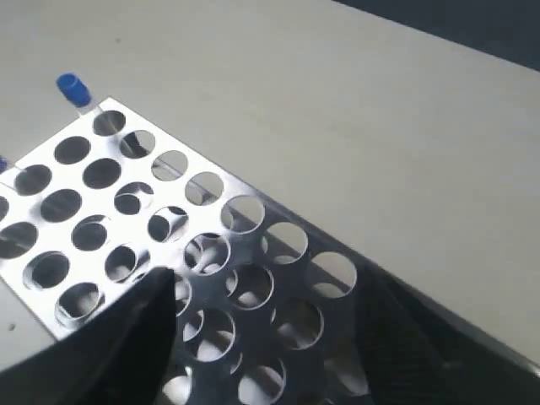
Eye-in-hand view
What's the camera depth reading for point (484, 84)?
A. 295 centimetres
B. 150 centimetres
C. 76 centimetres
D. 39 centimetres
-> D
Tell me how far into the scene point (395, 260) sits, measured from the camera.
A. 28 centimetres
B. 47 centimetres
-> A
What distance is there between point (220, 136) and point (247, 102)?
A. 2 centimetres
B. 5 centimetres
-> B
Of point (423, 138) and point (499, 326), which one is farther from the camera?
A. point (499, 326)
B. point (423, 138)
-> B
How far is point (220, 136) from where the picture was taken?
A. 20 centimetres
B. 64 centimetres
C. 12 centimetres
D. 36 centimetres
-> D
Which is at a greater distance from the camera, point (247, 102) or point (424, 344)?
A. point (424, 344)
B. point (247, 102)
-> B
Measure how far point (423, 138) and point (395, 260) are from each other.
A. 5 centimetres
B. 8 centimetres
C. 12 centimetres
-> C
